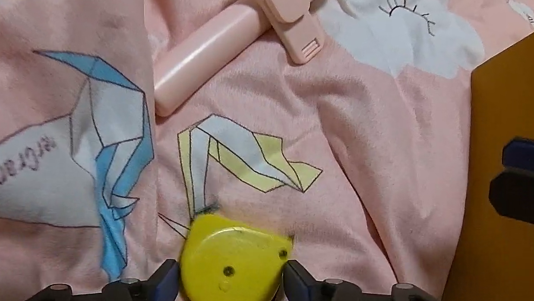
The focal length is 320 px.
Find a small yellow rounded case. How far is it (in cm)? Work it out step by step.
Position in the image: (231, 262)
Edges: (181, 254), (278, 286)
Span in the image = sqrt((278 - 181)^2 + (286 - 254)^2) = 102 px
Real span ≈ 5.0 cm
Distance = focal length * real span / span in the image = 320 * 5.0 / 102 = 15.7 cm
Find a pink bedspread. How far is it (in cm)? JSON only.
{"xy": [34, 167], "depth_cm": 8.5}
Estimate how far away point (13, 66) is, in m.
0.08
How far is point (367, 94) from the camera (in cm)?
19.4
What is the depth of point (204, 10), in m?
0.17
